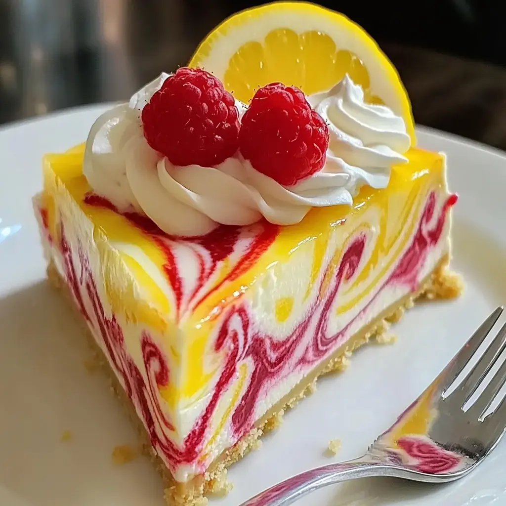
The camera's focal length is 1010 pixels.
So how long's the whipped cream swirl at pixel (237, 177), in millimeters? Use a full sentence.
Lengthwise, the whipped cream swirl at pixel (237, 177) comes in at around 72 millimeters.
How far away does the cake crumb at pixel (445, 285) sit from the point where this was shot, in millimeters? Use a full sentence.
From where the picture was taken, the cake crumb at pixel (445, 285) is about 273 millimeters away.
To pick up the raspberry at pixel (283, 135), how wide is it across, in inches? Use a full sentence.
The span of the raspberry at pixel (283, 135) from edge to edge is 0.7 inches.
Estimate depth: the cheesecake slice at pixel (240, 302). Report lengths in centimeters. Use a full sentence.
The cheesecake slice at pixel (240, 302) lies at roughly 20.8 centimeters from the camera.
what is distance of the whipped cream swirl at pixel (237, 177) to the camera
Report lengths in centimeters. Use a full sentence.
The depth of the whipped cream swirl at pixel (237, 177) is 22.2 centimeters.
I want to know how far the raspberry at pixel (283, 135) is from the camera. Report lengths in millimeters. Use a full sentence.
The distance between the lens and the raspberry at pixel (283, 135) is 216 millimeters.
